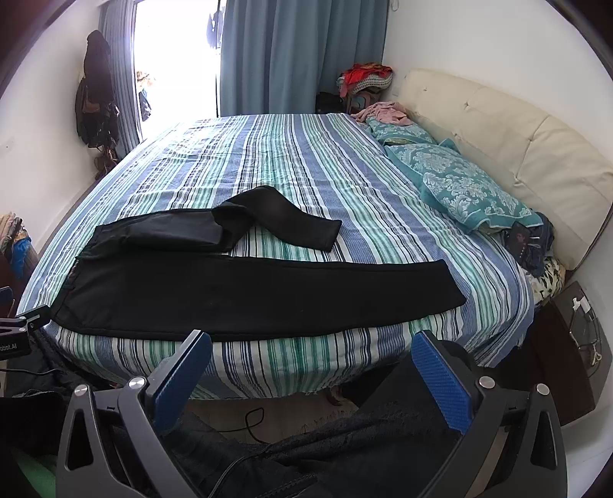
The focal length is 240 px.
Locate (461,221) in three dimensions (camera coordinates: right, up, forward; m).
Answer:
(0.457, 0.125, 0.603)

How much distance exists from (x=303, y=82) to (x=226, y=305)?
2.360 metres

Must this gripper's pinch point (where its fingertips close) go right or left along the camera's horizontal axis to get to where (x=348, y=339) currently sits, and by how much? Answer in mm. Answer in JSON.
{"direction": "right", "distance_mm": 61}

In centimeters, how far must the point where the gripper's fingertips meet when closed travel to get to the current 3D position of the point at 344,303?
28.1

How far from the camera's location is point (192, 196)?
0.645 metres

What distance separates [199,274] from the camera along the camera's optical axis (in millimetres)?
416

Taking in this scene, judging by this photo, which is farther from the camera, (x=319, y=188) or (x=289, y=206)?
(x=319, y=188)

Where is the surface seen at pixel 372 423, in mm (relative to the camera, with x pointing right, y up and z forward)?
(61, -156, 185)

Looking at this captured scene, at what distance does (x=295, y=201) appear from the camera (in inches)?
26.09

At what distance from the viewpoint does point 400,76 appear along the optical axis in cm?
156.6

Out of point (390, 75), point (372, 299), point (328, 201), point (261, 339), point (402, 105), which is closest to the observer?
point (261, 339)

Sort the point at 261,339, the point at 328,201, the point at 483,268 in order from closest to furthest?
the point at 261,339
the point at 483,268
the point at 328,201

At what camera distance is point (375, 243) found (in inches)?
21.38

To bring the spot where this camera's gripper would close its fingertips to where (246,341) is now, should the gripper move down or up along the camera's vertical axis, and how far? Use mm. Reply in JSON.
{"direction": "down", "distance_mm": 85}

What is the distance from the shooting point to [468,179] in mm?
639

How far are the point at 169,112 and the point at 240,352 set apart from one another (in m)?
3.479

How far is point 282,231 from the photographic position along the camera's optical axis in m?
0.528

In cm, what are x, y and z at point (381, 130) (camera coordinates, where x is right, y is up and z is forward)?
(43.0, 80.6, 122.3)

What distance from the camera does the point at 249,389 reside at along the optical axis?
0.378 metres

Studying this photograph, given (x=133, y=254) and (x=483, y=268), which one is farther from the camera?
(x=483, y=268)

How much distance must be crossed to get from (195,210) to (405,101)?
1.555 meters

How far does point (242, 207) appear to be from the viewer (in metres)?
0.501

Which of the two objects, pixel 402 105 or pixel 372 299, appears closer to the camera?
pixel 372 299

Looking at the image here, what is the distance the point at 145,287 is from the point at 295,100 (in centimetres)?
233.6

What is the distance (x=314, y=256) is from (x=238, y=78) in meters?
2.387

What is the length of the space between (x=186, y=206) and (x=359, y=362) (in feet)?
1.964

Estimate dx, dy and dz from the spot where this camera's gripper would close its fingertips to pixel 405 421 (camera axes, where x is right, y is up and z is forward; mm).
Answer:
(88, -113, 43)
